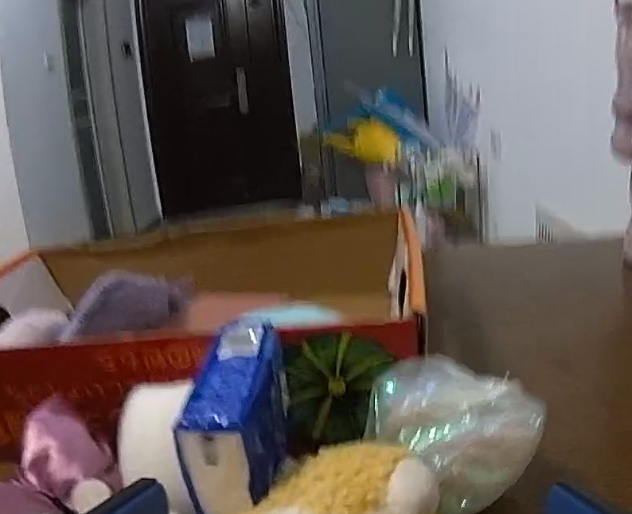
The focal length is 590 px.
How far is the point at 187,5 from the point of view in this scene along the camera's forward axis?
4.455 m

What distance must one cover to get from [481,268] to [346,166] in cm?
254.5

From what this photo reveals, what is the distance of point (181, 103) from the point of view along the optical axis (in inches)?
183.84

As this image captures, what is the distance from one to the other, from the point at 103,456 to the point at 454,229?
1.975 meters

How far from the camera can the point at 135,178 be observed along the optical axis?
4.408m

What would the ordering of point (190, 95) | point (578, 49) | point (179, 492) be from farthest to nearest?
point (190, 95), point (578, 49), point (179, 492)

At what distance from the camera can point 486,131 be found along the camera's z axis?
187.8 centimetres

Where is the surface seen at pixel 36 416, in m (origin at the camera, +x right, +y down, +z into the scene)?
(-0.120, 0.063, 0.224)

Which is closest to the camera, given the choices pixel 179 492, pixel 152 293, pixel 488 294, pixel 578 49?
pixel 179 492

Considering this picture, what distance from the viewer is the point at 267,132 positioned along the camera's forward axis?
4.743 meters

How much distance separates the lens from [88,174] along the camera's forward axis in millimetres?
3607

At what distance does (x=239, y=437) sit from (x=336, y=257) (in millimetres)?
294

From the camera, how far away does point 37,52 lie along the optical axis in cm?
283.6

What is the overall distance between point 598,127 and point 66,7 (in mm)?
3476

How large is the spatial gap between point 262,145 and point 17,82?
240.4cm

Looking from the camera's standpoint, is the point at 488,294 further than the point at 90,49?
No

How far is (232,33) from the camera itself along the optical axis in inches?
178.14

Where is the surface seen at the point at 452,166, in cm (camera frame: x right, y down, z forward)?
(45.1, -31.1, 194.4)

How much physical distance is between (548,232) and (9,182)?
2371 mm

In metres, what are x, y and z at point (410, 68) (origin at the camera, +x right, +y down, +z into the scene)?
(0.465, -0.973, 2.916)

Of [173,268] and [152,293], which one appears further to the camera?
[173,268]

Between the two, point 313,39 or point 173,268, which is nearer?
point 173,268

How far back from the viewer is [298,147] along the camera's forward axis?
15.568ft
